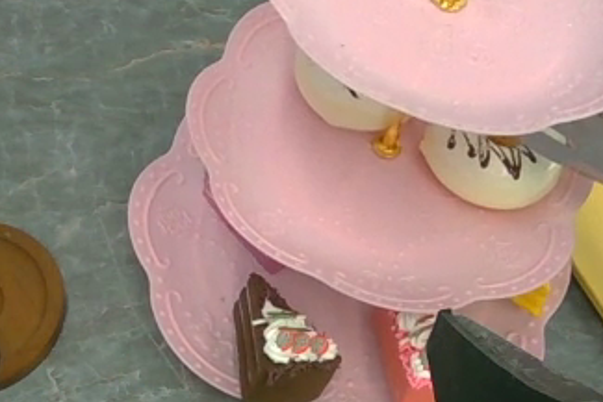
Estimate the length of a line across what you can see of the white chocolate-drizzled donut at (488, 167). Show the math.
Physical span ≈ 6.2 cm
Opposite edges: (426, 161), (555, 184)
Apparent span = √((555 − 426)² + (184 − 161)²) = 131 px
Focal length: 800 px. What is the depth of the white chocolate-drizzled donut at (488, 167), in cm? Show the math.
Distance from the camera = focal length × physical span / apparent span = 800 × 6.2 / 131 = 37.9 cm
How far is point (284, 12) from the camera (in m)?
0.303
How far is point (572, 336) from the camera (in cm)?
47.6
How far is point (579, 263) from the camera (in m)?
0.497
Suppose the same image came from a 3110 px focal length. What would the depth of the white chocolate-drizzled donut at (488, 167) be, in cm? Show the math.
Distance from the camera = focal length × physical span / apparent span = 3110 × 6.2 / 131 = 147.2 cm
